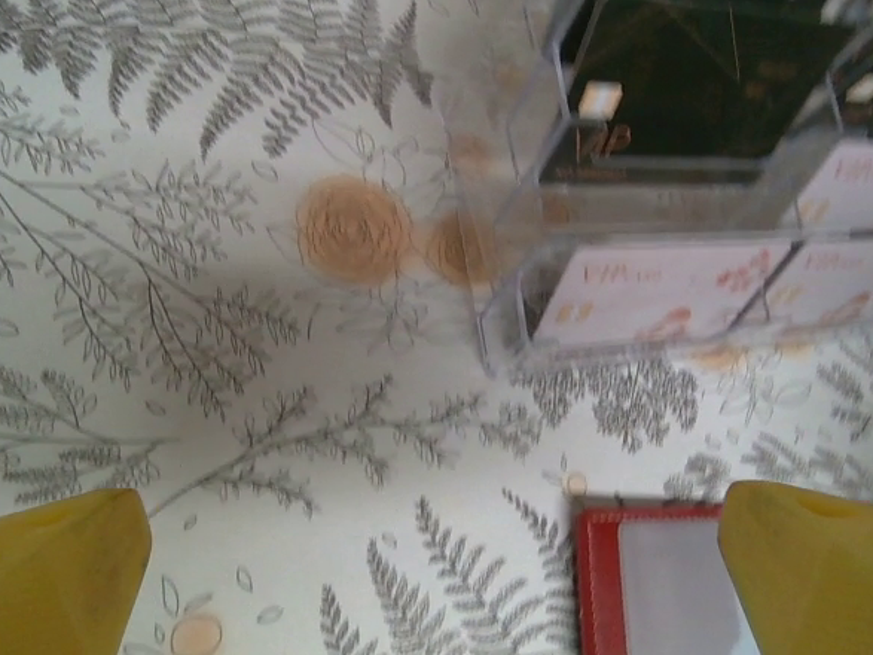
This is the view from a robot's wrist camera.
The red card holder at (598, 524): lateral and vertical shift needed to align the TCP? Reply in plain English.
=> The offset is 56 mm right and 80 mm down.
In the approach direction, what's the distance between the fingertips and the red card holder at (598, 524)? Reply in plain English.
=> 71 mm forward.
